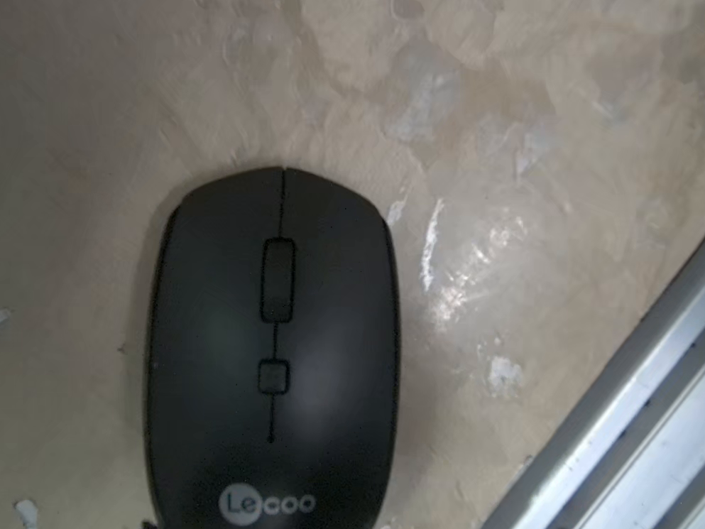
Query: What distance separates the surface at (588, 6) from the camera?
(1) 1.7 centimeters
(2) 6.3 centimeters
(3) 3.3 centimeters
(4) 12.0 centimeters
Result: 4
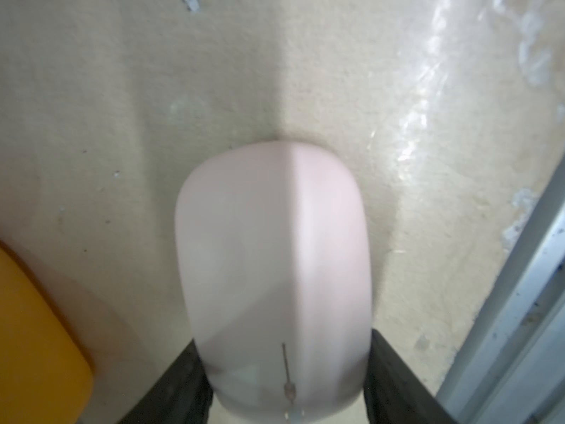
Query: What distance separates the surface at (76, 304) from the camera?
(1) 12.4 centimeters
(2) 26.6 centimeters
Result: 1
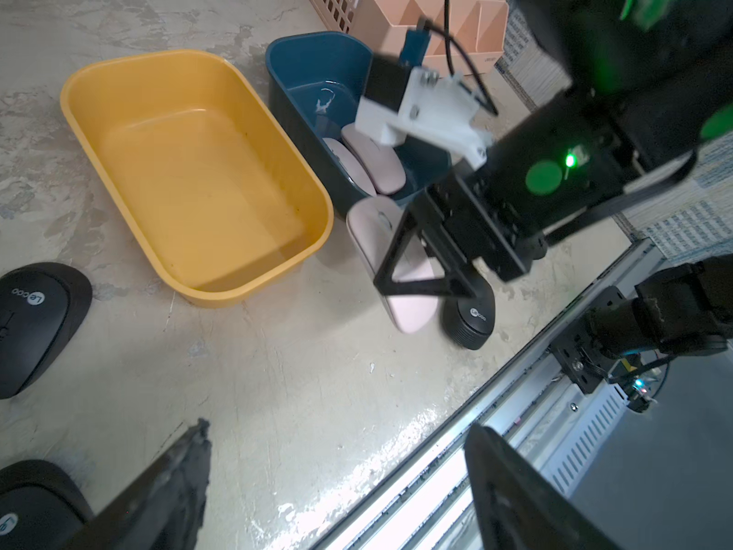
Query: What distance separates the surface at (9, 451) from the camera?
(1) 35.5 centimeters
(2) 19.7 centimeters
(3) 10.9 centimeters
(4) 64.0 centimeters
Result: 2
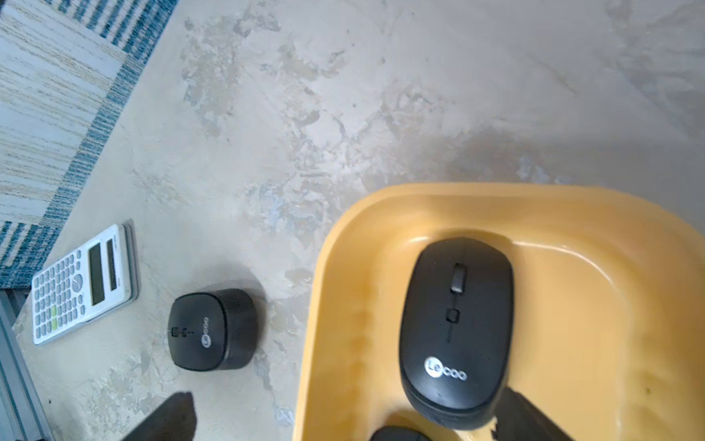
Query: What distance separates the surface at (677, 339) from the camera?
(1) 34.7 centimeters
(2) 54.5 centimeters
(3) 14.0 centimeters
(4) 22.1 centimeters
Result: 3
